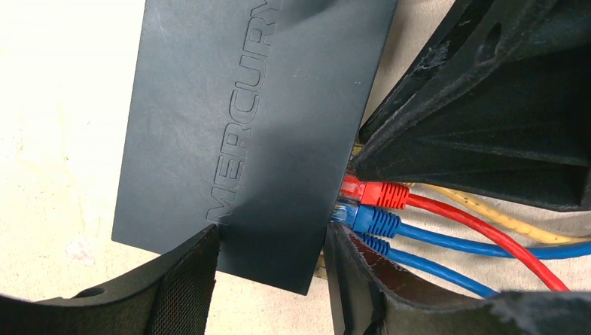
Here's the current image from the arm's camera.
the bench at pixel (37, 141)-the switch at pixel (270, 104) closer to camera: The switch.
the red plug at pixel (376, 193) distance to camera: 15 centimetres.
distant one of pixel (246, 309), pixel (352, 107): Pixel (246, 309).
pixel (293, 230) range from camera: 15 centimetres.
